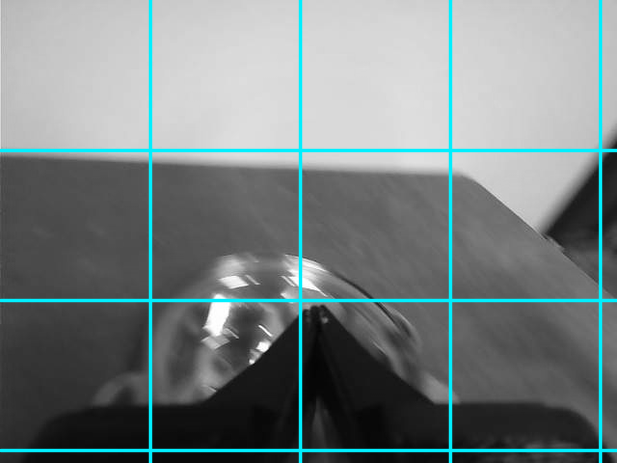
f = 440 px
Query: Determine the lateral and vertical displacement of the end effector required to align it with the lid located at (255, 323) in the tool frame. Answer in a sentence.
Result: Centering the claw on the lid located at (255, 323) means moving it 0.061 m to the left and 0.171 m down.
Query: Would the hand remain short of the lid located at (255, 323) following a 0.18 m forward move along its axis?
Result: Yep
